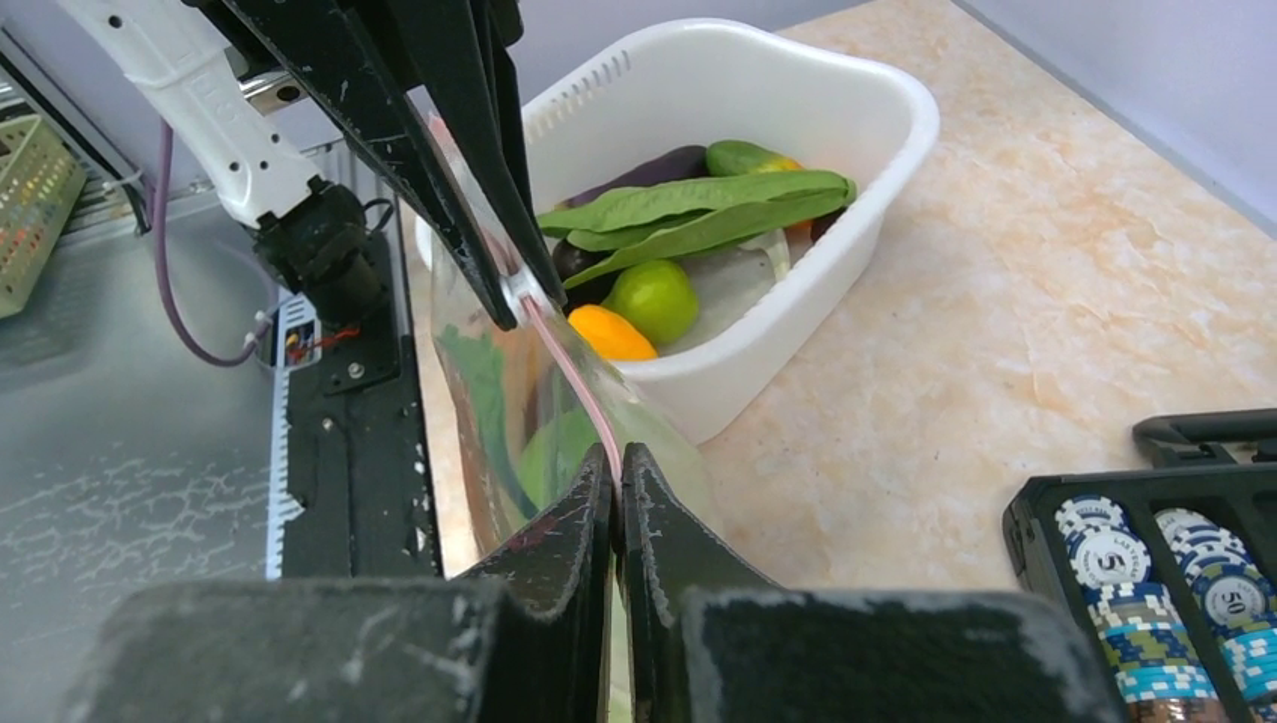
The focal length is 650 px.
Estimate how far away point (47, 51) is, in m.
0.66
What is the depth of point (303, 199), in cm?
50.6
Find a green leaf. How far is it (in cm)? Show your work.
Position in the image: (734, 225)
Edge pixels: (585, 269), (849, 190)
Apparent size = √((849 - 585)² + (269 - 190)²) = 276 px
Real size ≈ 22.2 cm
Distance from the camera = focal length × real size / apparent size = 650 × 22.2 / 276 = 52.3 cm
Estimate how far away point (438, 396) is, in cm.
56.4
